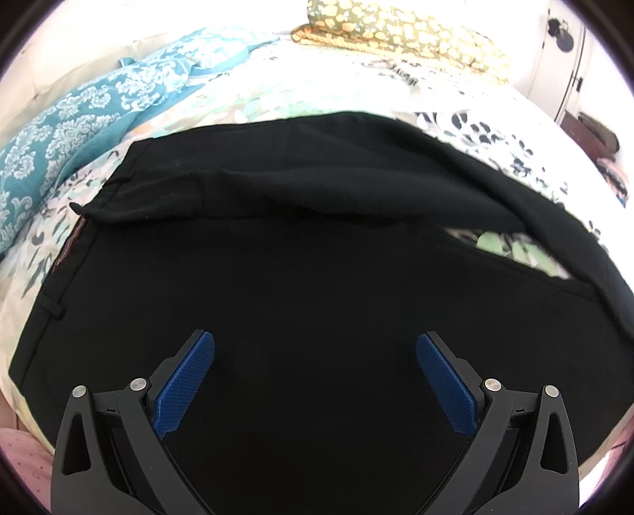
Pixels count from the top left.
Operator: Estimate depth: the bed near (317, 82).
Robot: 38.5 cm
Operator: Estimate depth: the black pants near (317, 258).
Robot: 14.1 cm
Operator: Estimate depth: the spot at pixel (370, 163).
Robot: 20.4 cm
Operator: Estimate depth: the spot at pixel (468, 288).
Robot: 12.9 cm
